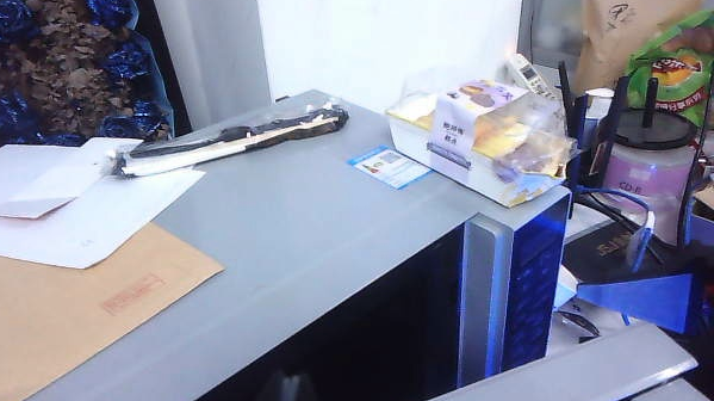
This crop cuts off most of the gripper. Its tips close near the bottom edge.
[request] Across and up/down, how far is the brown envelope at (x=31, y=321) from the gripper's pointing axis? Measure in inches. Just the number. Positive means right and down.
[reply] [-6.8, 6.0]
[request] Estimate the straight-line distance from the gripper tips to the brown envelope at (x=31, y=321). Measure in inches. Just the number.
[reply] 11.2
